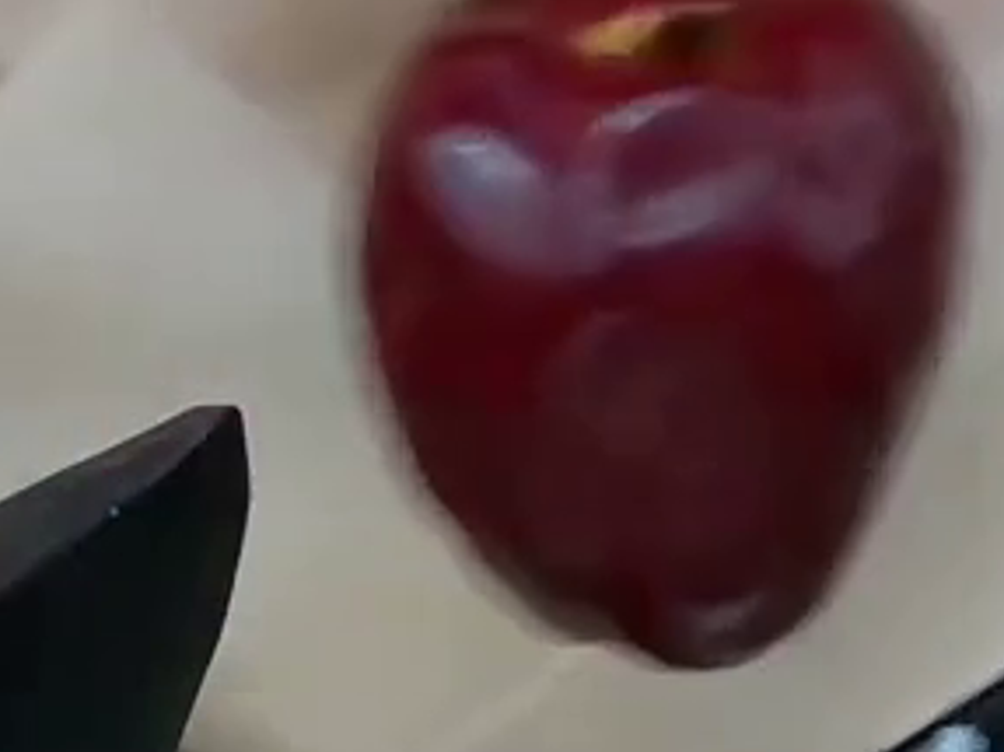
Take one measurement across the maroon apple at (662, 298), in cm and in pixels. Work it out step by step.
Physical size: about 6.2 cm
Endpoints: (362, 254), (940, 340)
Apparent size = sqrt((940 - 362)^2 + (340 - 254)^2) = 584 px
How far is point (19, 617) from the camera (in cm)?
6.9
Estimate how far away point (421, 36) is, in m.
0.15
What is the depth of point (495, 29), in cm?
11.7
